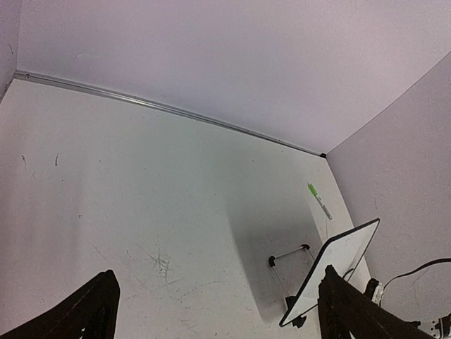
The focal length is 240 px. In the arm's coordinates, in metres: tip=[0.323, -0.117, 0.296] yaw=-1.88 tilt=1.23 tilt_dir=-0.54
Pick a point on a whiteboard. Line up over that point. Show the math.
Whiteboard: pixel (342, 252)
Going straight down, the gripper lands at: (108, 312)
Offset right in the picture ≈ 0.356 m
Offset up in the picture ≈ 0.113 m
Picture right, in the arm's axes = (cos(yaw), sin(yaw)) = (cos(-1.88), sin(-1.88)) = (-0.304, -0.953)
Picture up, in the arm's axes = (-sin(yaw), cos(yaw)) = (0.953, -0.304)
Move = offset right × picture right + offset up × picture up = 0.356 × (-0.304, -0.953) + 0.113 × (0.953, -0.304) = (-0.001, -0.374) m
New position = tip + move = (0.323, -0.117) + (-0.001, -0.374) = (0.322, -0.491) m
Distance to move = √((-0.001)² + (-0.374)²) = 0.374 m
Already lined up (within 0.02 m)? 0.374 ≥ 0.02, so no
